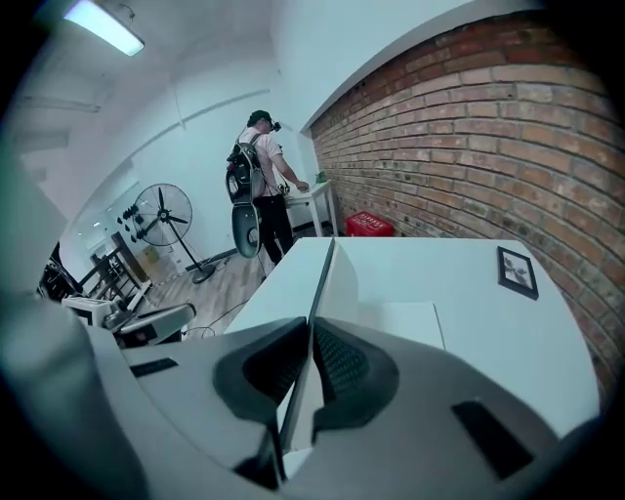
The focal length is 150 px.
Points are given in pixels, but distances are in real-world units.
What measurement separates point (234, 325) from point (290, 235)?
111.3 centimetres

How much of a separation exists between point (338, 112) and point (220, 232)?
6.848 ft

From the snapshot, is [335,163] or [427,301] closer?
[427,301]

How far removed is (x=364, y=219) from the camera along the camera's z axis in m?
1.038

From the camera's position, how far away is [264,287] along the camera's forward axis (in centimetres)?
36.9

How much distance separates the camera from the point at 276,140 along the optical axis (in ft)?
5.359

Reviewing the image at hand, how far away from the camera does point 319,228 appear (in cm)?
135.4

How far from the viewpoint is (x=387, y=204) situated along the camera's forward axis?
2.878ft

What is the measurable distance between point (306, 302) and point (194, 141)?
7.822 feet

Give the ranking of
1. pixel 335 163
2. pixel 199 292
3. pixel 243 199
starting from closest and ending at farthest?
1. pixel 243 199
2. pixel 335 163
3. pixel 199 292

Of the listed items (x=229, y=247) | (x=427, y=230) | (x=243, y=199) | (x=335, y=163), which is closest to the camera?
(x=427, y=230)

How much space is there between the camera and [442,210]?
0.515 meters

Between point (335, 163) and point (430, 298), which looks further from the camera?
point (335, 163)

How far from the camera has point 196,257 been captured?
6.720ft

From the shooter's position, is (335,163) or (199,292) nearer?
(335,163)

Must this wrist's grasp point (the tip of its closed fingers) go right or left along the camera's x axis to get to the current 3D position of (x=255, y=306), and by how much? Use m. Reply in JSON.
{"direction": "left", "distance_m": 0.127}

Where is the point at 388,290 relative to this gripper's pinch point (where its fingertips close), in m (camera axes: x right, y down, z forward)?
(0.160, 0.035, 0.168)

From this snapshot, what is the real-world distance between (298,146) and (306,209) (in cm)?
88.1

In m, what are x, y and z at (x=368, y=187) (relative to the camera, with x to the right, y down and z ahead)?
(0.412, -0.436, 1.003)

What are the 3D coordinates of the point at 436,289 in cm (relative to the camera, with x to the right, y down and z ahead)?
(24.6, 8.5, 23.8)

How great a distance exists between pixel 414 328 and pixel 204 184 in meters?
2.397

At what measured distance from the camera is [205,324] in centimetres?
115.3

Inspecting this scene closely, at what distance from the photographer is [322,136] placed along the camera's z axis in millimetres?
1361

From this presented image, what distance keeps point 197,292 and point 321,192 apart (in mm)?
1949

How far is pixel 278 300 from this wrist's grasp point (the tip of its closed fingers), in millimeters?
239

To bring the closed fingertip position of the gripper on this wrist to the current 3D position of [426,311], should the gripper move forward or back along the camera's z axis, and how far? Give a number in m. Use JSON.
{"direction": "forward", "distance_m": 0.103}

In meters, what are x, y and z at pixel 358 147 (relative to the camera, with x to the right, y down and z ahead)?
(0.331, -0.710, 0.913)
